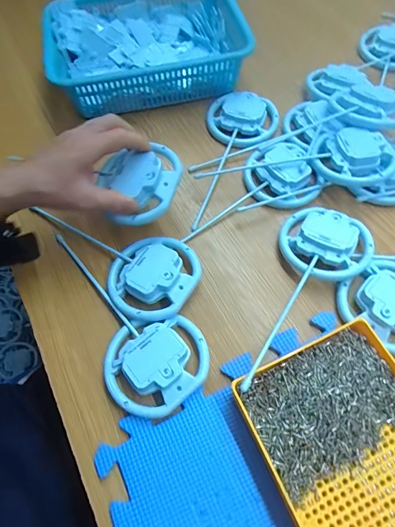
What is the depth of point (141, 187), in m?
0.36
